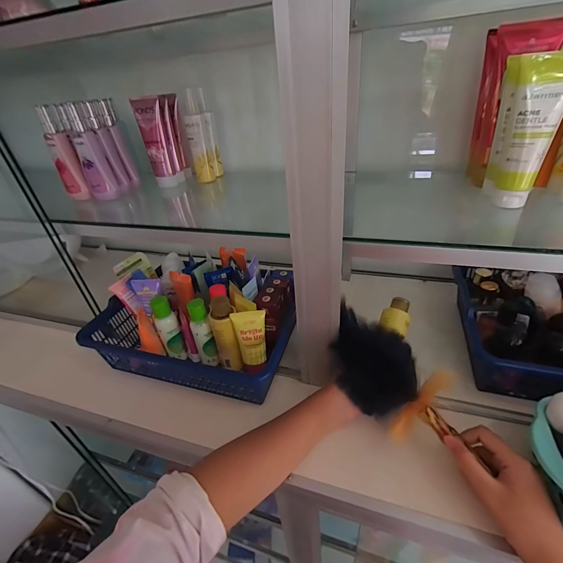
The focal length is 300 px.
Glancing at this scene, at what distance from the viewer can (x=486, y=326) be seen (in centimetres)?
47.3

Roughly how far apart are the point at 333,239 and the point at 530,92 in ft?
0.874

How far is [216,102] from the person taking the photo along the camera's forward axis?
620 millimetres

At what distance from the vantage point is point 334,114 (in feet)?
0.875

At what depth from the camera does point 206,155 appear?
0.582 m

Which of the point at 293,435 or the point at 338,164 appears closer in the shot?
the point at 338,164

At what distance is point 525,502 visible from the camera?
11.35 inches

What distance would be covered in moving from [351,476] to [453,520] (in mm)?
112

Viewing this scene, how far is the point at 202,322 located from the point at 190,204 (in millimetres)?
310

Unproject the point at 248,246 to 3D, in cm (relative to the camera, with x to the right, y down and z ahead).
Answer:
(-9.6, -10.1, 86.4)

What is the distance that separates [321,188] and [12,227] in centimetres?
96.0

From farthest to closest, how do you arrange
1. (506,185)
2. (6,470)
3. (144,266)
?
(6,470) > (144,266) > (506,185)

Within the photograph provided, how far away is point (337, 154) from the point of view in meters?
0.286

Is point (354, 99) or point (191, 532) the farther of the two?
point (354, 99)

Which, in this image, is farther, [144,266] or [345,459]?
[144,266]

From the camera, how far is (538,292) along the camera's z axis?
1.526ft

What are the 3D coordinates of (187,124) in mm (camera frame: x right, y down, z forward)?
(-169, -281, 538)

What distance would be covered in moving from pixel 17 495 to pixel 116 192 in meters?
1.119

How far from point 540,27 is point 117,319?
0.743 metres

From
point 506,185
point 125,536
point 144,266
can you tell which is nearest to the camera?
point 125,536

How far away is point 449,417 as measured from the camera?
0.423 m

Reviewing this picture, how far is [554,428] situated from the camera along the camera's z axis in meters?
0.325

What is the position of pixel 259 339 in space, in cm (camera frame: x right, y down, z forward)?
(-3.4, 9.1, 46.9)
